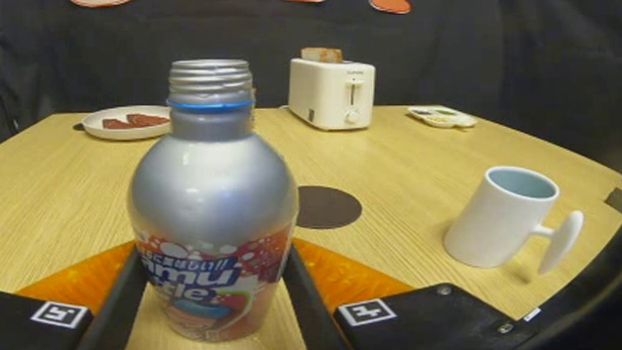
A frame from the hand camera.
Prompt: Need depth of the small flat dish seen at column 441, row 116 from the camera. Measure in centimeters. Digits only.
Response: 73.4

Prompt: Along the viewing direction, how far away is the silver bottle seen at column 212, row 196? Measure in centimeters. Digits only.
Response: 9.6

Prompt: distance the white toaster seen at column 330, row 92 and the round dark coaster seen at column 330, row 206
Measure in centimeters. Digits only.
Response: 30.2

